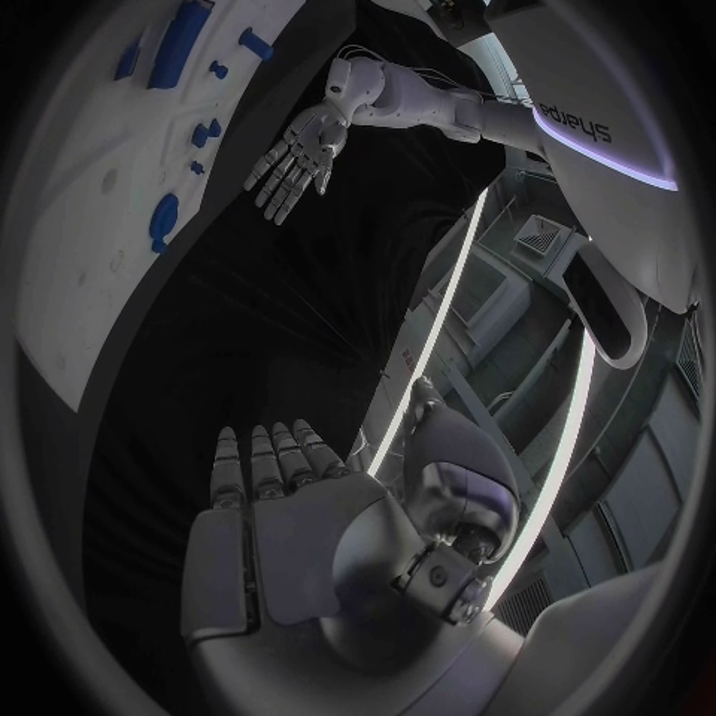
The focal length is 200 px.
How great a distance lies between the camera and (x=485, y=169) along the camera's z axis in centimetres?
99.0

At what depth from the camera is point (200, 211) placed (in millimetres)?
350

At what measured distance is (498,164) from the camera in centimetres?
94.2

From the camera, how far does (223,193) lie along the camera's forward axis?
0.410m

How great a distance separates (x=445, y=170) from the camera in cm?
107.0

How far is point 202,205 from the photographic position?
13.30 inches
